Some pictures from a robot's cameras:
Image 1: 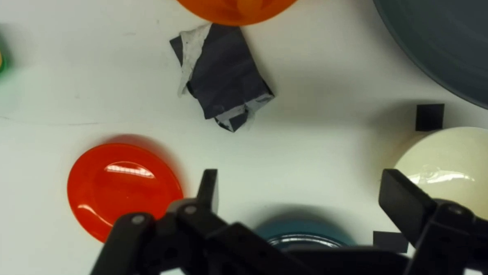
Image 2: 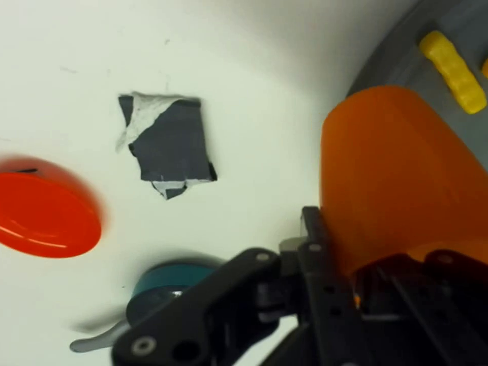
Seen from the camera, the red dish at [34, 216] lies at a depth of 291 mm.
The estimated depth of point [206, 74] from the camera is 216 mm.
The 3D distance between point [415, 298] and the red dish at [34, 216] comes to 285 mm.
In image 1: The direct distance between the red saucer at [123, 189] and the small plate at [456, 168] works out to 255 mm.
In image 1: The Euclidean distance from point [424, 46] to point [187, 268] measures 185 mm.
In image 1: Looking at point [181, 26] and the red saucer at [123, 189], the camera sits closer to point [181, 26].
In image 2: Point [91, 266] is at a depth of 343 mm.
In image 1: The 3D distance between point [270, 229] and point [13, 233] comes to 240 mm.
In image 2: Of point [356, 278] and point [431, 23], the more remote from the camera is point [431, 23].
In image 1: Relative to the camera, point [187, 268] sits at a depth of 114 mm.
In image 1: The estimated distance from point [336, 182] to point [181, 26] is 163 mm.
